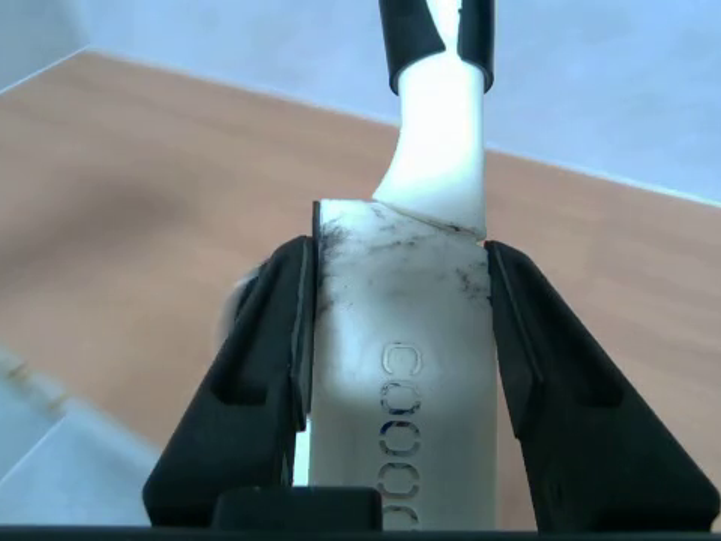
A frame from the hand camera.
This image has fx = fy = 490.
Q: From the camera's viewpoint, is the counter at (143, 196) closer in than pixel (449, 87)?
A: Nope
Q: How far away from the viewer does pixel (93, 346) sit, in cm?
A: About 53.0 centimetres
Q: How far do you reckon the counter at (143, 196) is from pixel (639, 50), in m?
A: About 0.661 metres
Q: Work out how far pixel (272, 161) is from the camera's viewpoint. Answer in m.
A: About 0.748 metres
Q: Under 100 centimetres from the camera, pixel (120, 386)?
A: Yep
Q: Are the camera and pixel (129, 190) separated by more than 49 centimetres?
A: Yep
